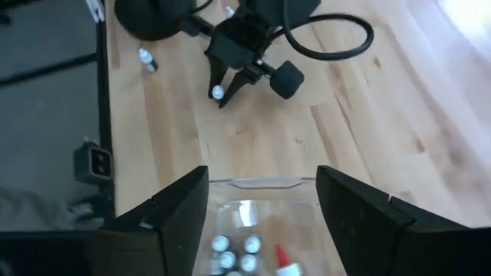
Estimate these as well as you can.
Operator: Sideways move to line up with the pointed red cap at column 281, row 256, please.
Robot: The TCP must translate sideways to align with the pointed red cap at column 281, row 256, by 34 mm right.
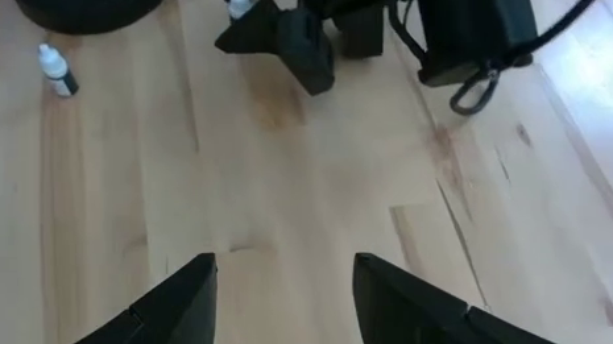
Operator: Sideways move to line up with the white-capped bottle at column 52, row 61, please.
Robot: The TCP must translate sideways to align with the white-capped bottle at column 52, row 61, by 164 mm left.
